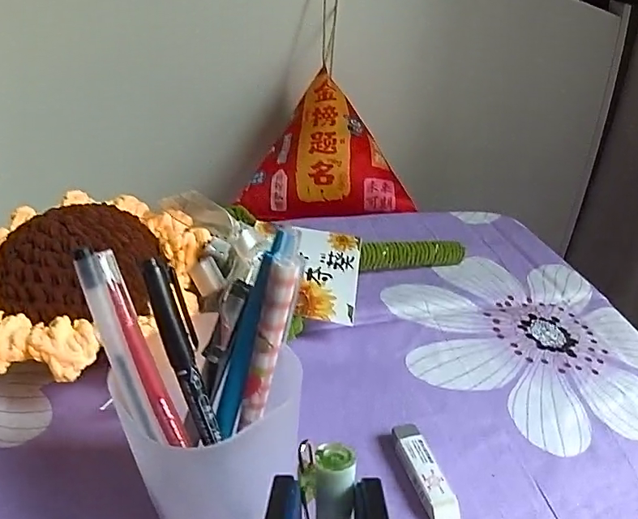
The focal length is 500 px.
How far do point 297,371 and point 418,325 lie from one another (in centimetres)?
20.0

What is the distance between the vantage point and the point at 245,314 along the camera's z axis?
0.199 m

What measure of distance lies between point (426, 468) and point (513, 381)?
11.5 centimetres

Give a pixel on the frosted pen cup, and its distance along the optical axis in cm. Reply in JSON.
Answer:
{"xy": [214, 471], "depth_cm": 16.0}

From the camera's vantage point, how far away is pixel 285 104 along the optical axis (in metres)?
0.647

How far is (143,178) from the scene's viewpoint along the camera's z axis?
636 millimetres

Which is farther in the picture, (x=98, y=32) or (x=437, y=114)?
(x=437, y=114)

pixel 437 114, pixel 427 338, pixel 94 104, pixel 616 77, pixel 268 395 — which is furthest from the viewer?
pixel 616 77

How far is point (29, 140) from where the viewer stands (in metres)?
0.555

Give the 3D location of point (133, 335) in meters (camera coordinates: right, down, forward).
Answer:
(-0.073, 0.027, 0.184)

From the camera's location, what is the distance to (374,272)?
0.432 meters

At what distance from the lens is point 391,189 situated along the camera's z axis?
561 millimetres

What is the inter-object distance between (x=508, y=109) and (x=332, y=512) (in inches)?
30.38

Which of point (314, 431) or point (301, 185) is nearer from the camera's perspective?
point (314, 431)

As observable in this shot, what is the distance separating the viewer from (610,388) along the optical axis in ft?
1.062

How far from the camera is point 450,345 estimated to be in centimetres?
35.5

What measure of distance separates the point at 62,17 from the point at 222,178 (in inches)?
12.46

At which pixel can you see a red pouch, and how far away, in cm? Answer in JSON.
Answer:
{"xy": [327, 155], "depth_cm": 56.0}

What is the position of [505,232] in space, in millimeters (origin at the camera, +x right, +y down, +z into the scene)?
(207, -36, 532)

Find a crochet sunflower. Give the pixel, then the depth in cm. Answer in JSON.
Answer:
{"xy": [48, 285], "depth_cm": 28.4}
